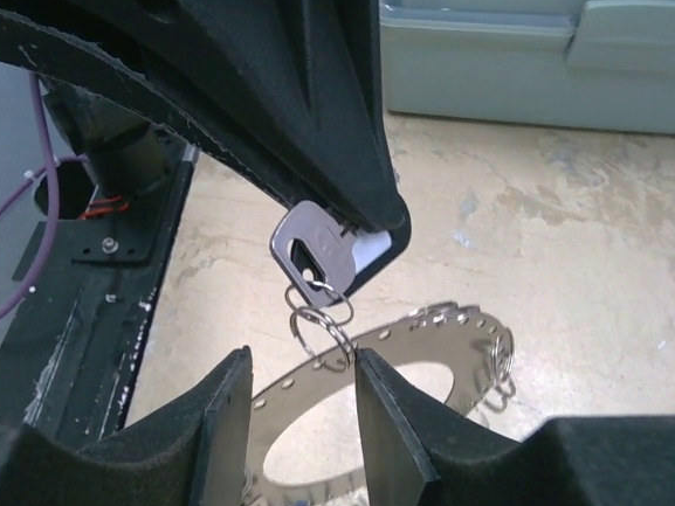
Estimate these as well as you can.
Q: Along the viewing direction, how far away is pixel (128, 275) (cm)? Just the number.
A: 41.6
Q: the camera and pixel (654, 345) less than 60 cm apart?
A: Yep
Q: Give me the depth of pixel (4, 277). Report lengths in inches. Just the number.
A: 16.3
